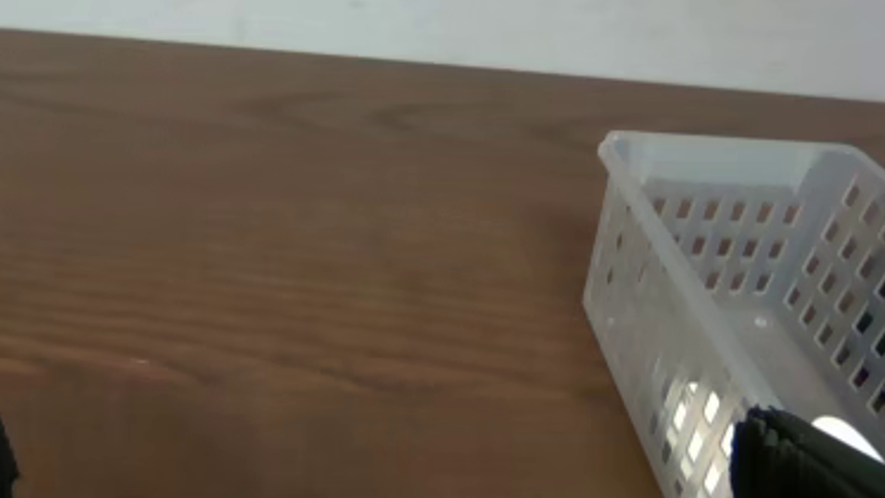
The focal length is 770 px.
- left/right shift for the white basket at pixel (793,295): 21.5 cm right
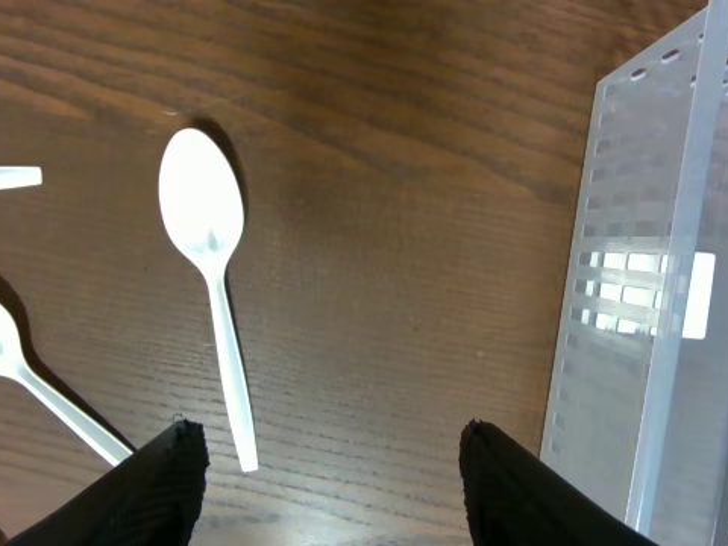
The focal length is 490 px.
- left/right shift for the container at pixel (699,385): 19.9 cm right
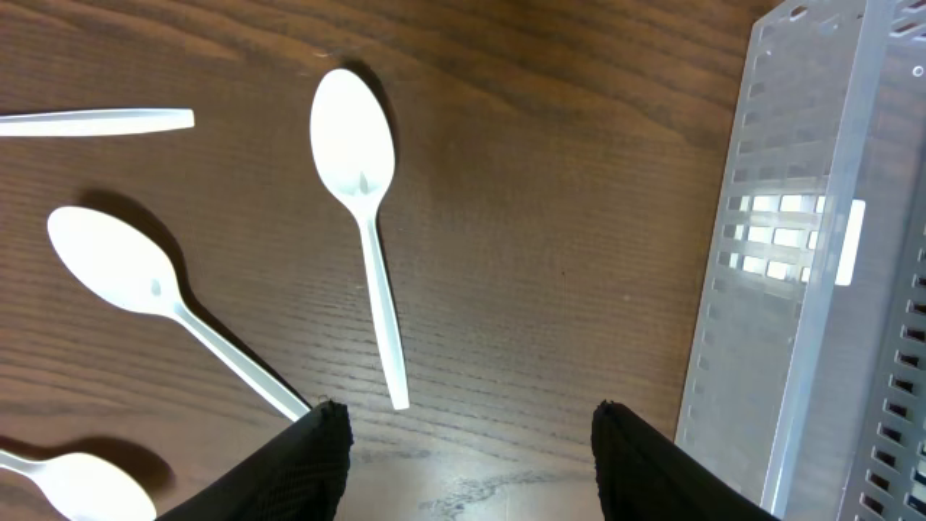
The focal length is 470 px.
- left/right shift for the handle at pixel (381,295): 4.3 cm left
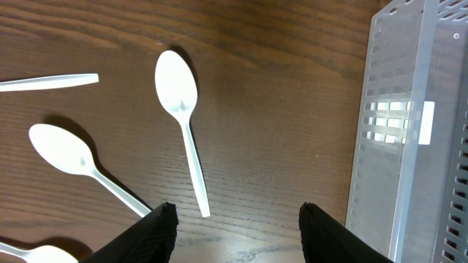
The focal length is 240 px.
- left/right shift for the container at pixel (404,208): 11.8 cm right
